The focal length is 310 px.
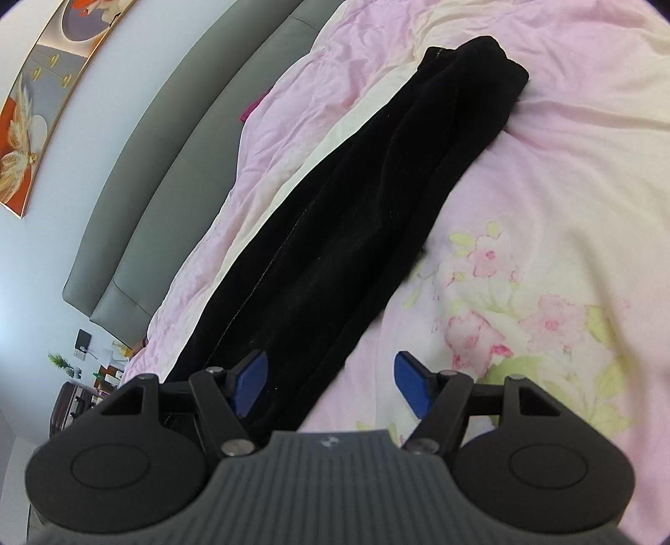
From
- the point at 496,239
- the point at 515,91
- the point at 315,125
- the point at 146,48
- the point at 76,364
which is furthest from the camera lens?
the point at 76,364

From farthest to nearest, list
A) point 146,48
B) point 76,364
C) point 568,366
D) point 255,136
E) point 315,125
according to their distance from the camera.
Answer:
point 76,364 > point 146,48 > point 255,136 > point 315,125 > point 568,366

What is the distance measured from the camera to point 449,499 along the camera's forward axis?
0.131 feet

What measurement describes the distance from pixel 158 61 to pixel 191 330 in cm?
108.6

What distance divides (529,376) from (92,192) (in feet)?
5.02

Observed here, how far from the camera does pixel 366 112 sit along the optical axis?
409 millimetres

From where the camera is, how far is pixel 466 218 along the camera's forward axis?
188 mm

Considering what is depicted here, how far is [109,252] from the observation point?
1082 mm

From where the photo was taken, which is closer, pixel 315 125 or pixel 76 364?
pixel 315 125

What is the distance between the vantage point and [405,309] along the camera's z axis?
206mm

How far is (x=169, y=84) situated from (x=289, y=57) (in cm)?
45.1

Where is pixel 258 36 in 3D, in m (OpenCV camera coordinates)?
(-0.251, -0.857, 0.826)

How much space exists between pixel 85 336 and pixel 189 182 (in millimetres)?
1189

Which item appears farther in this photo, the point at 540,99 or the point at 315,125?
the point at 315,125

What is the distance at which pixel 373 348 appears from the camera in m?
0.22

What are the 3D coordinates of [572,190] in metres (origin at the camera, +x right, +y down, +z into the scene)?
(0.143, -0.054, 0.139)

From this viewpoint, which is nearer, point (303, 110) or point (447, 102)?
point (447, 102)

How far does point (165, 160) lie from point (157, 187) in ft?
0.35

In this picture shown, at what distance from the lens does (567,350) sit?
107mm

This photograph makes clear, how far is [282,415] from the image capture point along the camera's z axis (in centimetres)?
23.8

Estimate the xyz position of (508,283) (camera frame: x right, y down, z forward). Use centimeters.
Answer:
(9.3, 0.0, 14.5)

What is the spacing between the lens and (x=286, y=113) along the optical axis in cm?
60.7

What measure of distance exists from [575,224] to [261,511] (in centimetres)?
18.4
